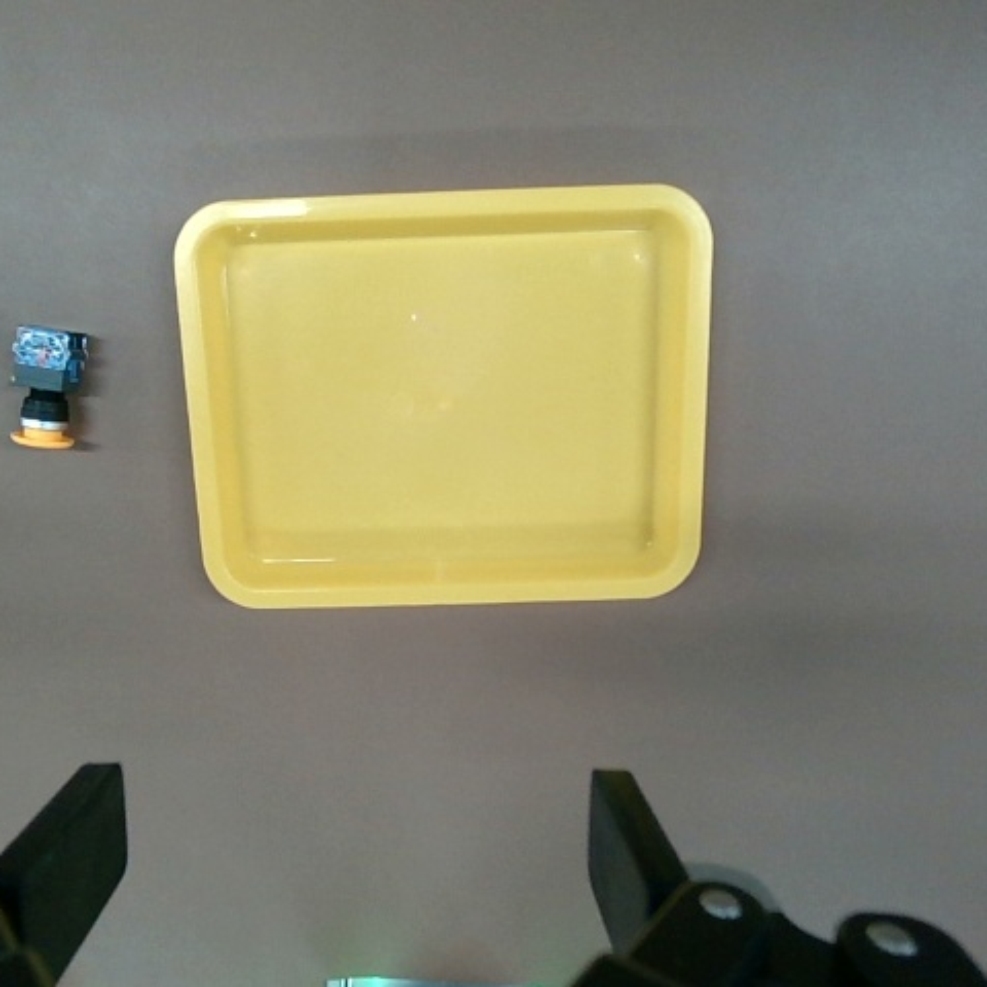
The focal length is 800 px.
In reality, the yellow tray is 329 mm wide.
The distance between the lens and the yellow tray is 531 mm.
